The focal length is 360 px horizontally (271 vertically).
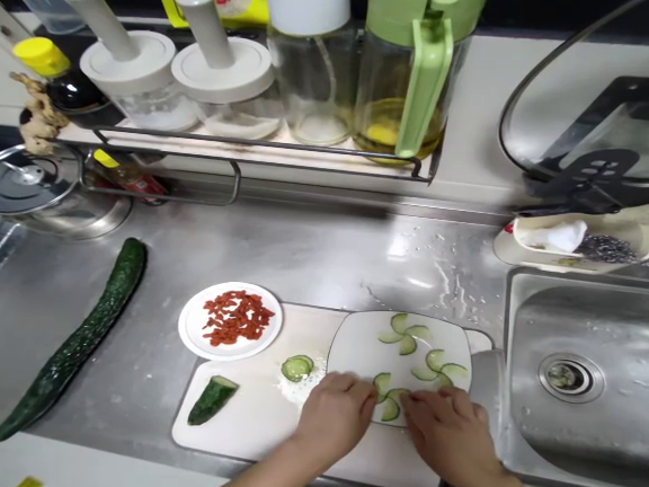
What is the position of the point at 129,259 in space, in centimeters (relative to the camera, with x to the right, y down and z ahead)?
(-30.7, 3.3, 56.5)

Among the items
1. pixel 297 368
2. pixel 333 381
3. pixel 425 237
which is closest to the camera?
pixel 333 381

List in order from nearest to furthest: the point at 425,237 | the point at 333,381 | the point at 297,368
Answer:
the point at 333,381, the point at 297,368, the point at 425,237

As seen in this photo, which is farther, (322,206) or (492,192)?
(322,206)

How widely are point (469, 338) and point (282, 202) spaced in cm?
41.2

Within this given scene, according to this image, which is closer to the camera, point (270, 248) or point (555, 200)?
point (555, 200)

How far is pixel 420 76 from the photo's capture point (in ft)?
0.664

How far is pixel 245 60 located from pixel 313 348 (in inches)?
17.18

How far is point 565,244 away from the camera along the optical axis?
0.479 meters

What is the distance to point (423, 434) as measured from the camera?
1.204ft

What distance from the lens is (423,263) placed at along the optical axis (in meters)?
0.561

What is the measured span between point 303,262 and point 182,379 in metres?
0.285

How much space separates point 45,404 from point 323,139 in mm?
585

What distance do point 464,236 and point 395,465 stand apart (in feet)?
1.410

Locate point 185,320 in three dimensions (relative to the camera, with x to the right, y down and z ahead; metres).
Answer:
(-0.202, 0.148, 0.512)

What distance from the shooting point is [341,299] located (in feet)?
1.752

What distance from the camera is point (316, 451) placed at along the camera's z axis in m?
0.342

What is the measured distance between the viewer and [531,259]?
0.523 metres

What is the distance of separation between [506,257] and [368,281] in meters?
0.221

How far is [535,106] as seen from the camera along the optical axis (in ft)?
1.199

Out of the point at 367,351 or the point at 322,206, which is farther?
the point at 322,206

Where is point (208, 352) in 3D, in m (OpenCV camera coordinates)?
(-0.162, 0.203, 0.490)

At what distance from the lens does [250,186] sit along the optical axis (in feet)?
2.082
